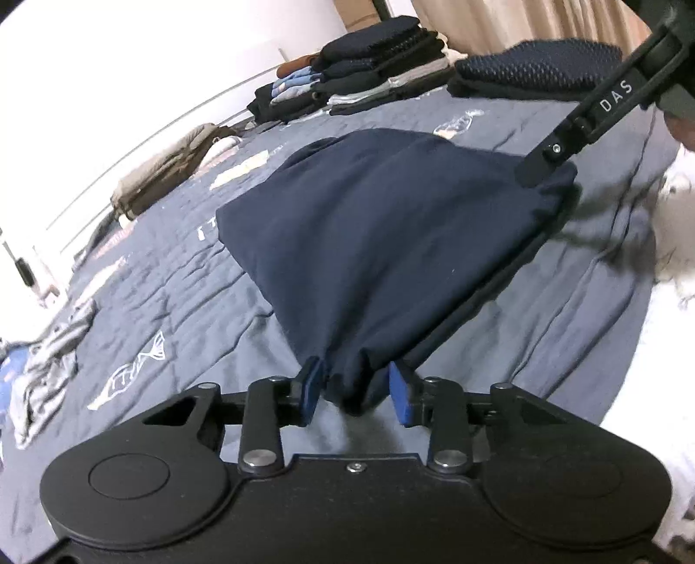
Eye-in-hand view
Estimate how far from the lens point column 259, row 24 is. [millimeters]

1455 millimeters

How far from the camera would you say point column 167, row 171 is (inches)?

49 inches

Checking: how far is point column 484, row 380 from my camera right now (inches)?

6 inches

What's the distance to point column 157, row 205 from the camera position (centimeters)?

115 centimeters

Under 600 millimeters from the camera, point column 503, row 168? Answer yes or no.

yes

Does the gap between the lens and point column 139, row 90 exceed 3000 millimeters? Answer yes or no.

no

